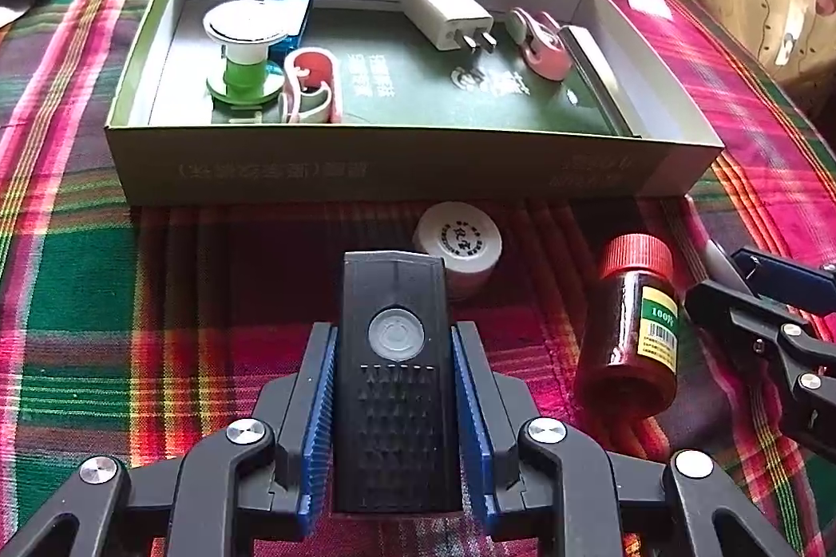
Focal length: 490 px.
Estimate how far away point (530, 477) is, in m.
0.071
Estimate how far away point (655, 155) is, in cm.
17.7
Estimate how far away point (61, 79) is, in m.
0.187
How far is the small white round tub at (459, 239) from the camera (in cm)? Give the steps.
Actual span ≈ 2.9 cm
Edges: (432, 205), (487, 279)
Span in the image = √((487 - 432)² + (279 - 205)²) = 92 px
Depth = focal length · actual span / span in the image = 490 · 2.9 / 92 = 15.4 cm
